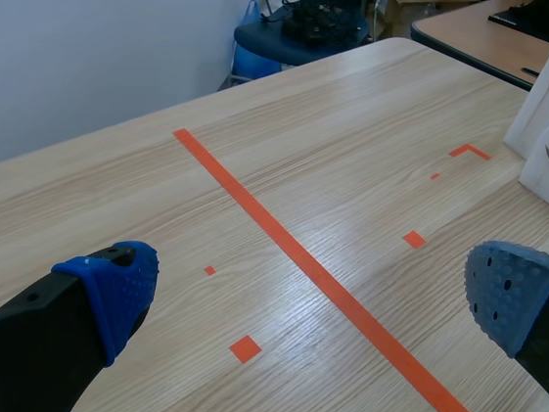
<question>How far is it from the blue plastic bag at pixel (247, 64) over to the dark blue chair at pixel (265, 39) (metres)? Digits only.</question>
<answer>0.274</answer>
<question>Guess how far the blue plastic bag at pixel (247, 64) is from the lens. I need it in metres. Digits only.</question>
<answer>1.755</answer>
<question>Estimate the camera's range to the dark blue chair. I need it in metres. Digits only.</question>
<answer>1.498</answer>
